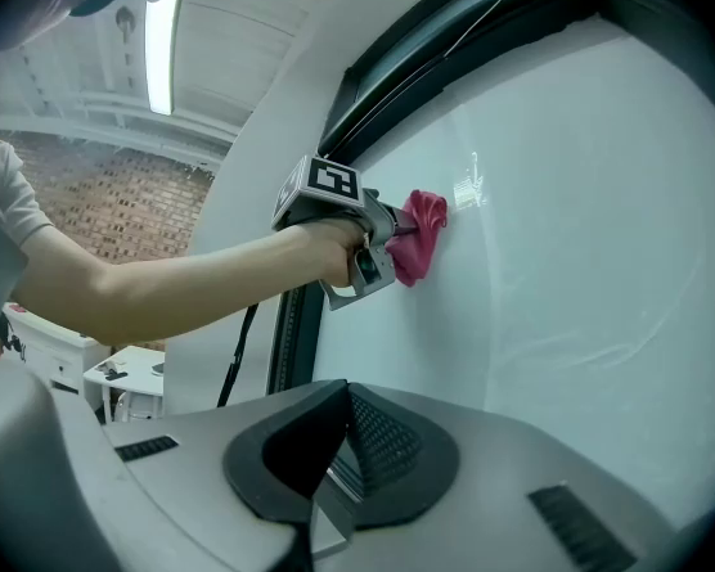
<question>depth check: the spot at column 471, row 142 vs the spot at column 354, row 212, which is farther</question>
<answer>The spot at column 471, row 142</answer>
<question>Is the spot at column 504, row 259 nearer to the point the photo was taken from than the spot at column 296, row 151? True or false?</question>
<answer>True</answer>
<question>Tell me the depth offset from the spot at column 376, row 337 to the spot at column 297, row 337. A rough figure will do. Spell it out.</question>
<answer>Thirteen centimetres</answer>
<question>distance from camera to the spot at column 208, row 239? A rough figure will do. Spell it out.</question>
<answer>Forty-two centimetres</answer>
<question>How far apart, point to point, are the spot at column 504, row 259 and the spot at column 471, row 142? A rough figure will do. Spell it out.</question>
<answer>Twenty-one centimetres</answer>
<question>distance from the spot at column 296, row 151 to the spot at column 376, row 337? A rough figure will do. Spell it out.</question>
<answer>Sixty-eight centimetres</answer>
